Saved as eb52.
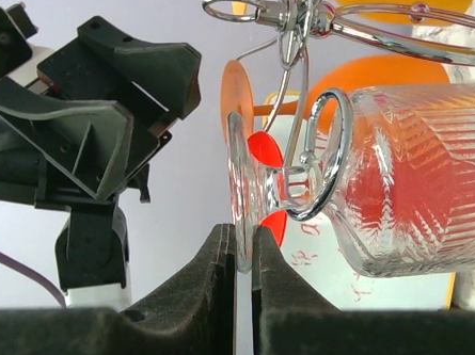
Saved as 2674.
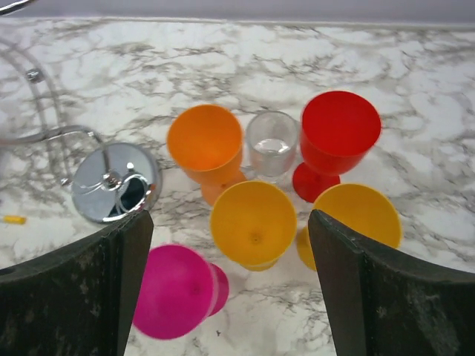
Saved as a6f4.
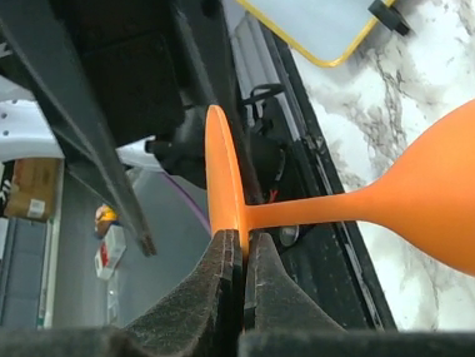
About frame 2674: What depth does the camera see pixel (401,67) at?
525 mm
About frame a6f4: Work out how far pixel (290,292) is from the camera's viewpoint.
94 mm
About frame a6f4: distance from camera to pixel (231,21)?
750 mm
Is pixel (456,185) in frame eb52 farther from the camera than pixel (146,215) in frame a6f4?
no
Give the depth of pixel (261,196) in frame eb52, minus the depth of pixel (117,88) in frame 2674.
-435 mm
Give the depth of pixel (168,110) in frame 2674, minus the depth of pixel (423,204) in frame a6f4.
363 mm
